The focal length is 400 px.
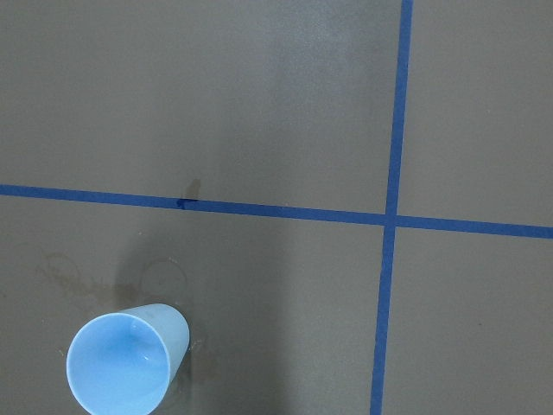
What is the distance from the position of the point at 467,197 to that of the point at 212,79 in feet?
0.826

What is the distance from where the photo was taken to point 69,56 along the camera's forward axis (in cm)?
37.7

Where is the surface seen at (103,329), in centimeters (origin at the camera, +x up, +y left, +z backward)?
(-9.8, 13.7, -31.4)

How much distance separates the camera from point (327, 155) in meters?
0.358

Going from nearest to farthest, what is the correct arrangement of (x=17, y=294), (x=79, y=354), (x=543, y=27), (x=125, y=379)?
(x=79, y=354), (x=125, y=379), (x=543, y=27), (x=17, y=294)

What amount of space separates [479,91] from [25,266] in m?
0.445

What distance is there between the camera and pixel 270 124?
1.188 feet

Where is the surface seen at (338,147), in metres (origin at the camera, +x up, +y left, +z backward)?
(0.053, -0.055, -0.357)

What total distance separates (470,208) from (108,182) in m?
0.328

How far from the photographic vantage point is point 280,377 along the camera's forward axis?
0.356 metres

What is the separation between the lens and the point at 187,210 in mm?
365

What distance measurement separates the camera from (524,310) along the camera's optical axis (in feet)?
1.126

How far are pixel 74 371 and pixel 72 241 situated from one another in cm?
13.0

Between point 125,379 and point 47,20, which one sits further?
point 47,20

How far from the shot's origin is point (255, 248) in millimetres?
360

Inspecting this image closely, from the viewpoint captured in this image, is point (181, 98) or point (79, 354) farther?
point (181, 98)

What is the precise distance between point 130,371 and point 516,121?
15.52 inches

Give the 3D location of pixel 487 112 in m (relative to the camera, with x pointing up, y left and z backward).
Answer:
(0.082, -0.185, -0.349)

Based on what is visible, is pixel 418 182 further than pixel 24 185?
No

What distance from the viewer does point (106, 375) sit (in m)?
0.312

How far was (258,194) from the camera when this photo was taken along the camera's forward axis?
0.361 meters

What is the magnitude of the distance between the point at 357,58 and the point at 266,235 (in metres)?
0.179

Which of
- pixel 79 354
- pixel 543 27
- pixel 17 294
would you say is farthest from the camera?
pixel 17 294
